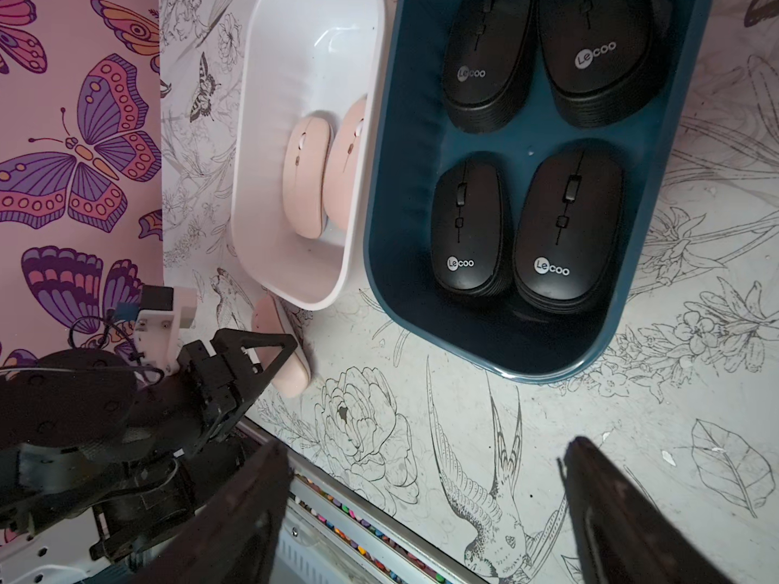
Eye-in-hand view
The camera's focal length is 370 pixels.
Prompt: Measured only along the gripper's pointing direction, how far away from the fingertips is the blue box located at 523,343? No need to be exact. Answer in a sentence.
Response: In the pointing direction, the distance still to close between the jaws and the blue box is 119 millimeters.

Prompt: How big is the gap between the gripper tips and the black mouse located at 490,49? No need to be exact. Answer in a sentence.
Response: The distance from the fingertips to the black mouse located at 490,49 is 226 millimeters.

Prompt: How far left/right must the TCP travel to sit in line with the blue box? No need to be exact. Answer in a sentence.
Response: The arm's lateral step to align the jaws with the blue box is 60 millimeters to the right.

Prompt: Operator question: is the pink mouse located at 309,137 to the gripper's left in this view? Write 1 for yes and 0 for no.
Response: 1

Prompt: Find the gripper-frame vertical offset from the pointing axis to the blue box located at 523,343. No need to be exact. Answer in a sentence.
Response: The up/down move of the end effector in its own frame that lines it up with the blue box located at 523,343 is 61 millimeters down.

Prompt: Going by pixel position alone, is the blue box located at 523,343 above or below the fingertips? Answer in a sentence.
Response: The blue box located at 523,343 appears above the fingertips in the image.

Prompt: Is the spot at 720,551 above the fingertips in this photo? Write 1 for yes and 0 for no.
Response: 0.

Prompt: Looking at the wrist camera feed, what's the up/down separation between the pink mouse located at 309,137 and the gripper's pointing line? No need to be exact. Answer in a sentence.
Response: Measured in the wrist cam image, the pink mouse located at 309,137's vertical distance from the end effector's aim line is 22 millimeters up.

